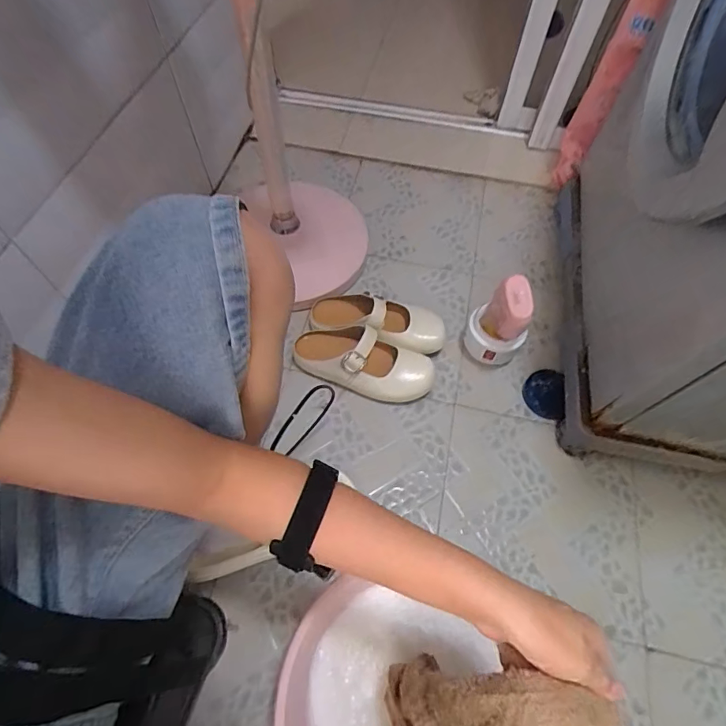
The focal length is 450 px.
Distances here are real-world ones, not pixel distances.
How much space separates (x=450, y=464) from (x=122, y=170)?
863 millimetres

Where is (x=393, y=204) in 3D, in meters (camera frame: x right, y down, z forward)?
(0.067, -0.349, 0.987)

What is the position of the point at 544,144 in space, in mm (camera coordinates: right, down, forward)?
(439, -529, 1083)

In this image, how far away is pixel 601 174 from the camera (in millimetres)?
874

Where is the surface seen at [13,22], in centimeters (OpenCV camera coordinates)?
(-37.0, -36.0, 47.3)

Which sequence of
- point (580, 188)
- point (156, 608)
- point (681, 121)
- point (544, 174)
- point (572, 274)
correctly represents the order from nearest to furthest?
point (156, 608)
point (681, 121)
point (572, 274)
point (580, 188)
point (544, 174)

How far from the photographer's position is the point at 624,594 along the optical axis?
65.1 centimetres

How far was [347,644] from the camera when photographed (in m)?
0.575

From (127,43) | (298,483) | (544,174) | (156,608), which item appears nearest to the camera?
(298,483)

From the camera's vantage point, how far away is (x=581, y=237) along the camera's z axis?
0.878m

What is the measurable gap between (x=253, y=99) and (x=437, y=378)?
565mm

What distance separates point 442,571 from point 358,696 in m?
0.346

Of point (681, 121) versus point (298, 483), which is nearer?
point (298, 483)

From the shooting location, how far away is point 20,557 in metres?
0.295

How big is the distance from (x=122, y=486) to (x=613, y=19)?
1.147 meters

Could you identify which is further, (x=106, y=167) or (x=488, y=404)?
(x=106, y=167)

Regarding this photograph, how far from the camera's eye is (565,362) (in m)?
0.777

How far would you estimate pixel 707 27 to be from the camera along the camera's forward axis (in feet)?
1.869

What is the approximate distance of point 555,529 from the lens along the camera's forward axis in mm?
694

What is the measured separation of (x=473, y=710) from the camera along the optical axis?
0.353 metres

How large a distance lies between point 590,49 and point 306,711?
4.084 ft

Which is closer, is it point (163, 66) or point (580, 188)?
point (163, 66)

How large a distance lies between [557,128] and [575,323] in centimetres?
55.9
